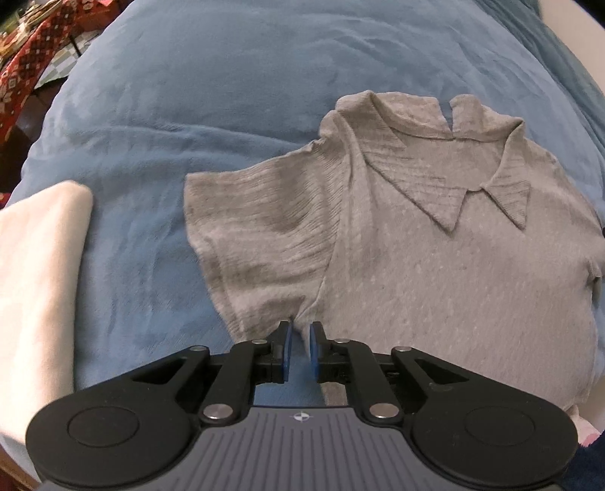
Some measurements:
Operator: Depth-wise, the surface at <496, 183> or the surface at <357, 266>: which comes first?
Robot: the surface at <357, 266>
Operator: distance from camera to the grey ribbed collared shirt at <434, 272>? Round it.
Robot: 25 cm
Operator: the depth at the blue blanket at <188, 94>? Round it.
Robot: 27 cm
